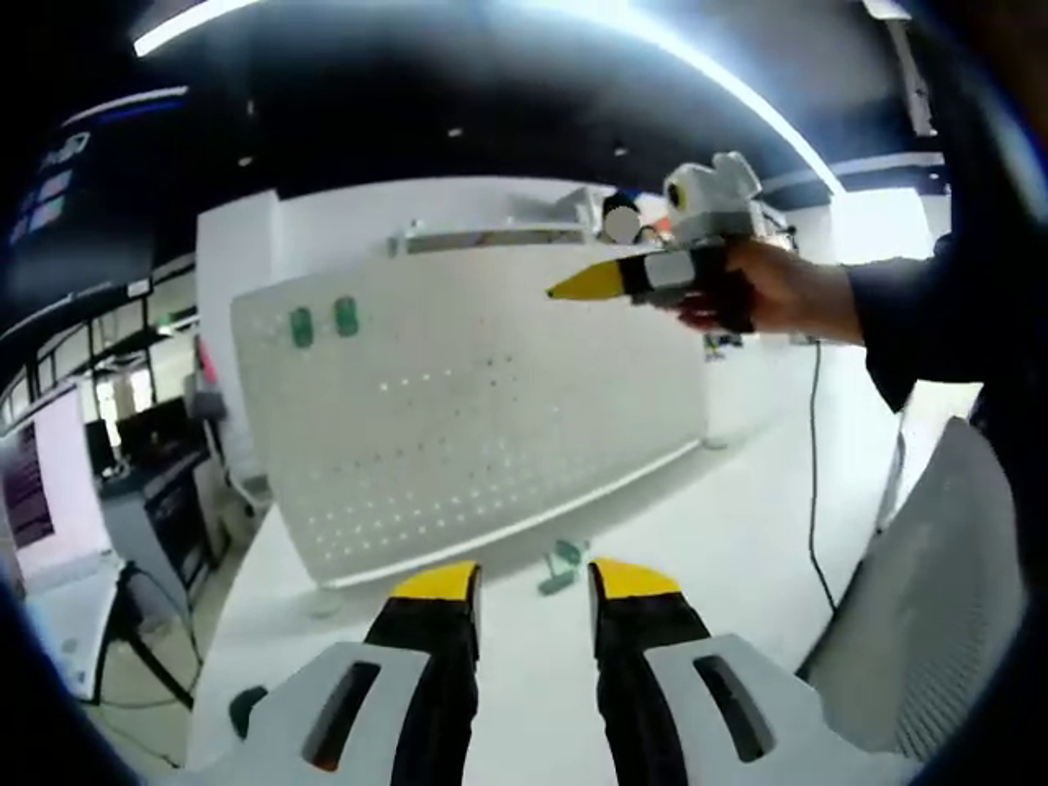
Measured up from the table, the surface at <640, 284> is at 28 cm.
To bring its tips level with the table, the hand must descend 19 cm.
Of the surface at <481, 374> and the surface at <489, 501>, the surface at <489, 501> is lower.
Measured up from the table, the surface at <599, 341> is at 23 cm.
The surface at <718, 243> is 31 cm above the table.
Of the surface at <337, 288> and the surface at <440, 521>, the surface at <440, 521> is lower.
